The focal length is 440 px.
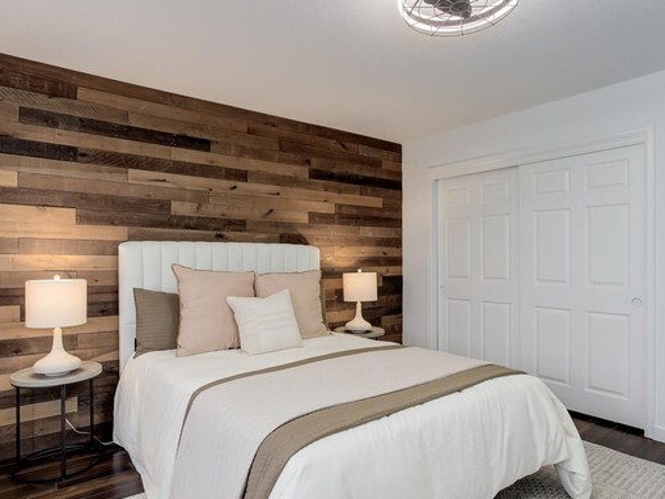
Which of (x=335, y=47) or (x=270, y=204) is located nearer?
(x=335, y=47)

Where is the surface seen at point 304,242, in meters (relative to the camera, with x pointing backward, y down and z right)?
(-4.03, -0.06, -0.26)

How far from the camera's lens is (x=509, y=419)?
6.44 ft

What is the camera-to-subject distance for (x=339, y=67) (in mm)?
2867

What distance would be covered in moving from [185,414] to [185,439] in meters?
0.11

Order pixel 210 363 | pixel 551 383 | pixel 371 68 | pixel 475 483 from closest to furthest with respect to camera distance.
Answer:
pixel 475 483 → pixel 210 363 → pixel 371 68 → pixel 551 383

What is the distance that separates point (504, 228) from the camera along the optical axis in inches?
155

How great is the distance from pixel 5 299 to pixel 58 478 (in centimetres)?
109

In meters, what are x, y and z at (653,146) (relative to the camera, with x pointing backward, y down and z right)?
(-2.97, -0.70, 2.19)

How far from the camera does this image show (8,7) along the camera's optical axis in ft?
7.29

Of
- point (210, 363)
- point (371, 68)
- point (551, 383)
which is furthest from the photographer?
point (551, 383)

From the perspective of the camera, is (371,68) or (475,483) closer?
(475,483)

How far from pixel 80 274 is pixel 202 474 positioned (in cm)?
180

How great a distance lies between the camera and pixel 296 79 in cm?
306

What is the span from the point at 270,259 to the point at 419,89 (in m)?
1.74

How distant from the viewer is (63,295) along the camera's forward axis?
240 centimetres

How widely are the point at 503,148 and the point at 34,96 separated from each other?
3549 millimetres

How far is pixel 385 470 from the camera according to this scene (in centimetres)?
150

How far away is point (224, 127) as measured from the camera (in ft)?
11.6

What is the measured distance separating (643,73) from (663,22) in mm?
737

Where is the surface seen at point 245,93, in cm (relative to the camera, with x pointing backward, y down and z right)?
(-333, -117, -66)

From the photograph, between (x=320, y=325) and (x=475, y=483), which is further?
(x=320, y=325)

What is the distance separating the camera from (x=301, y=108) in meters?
3.65
